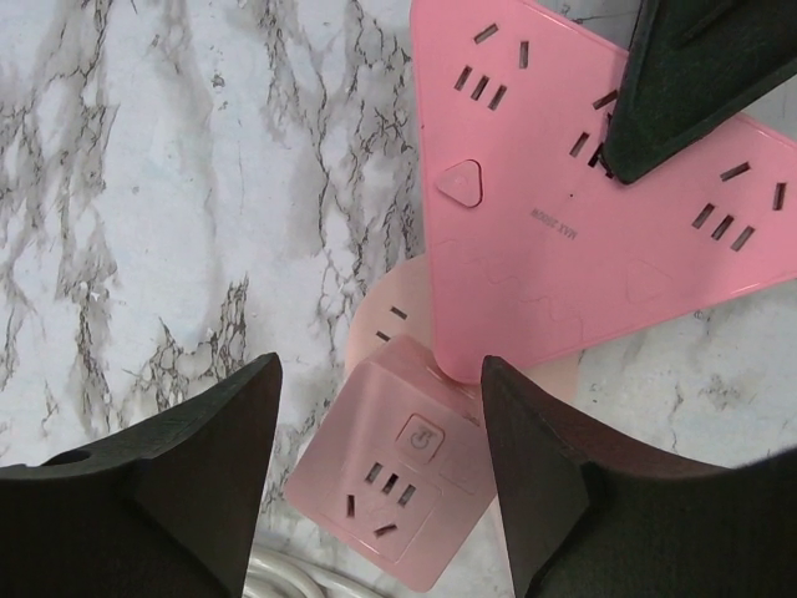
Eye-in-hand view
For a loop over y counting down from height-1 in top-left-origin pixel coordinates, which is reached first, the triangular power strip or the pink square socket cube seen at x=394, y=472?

The pink square socket cube

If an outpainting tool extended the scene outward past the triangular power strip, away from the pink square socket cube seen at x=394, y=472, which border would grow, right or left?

Right

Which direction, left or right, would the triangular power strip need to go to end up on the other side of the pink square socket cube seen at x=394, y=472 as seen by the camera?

Left

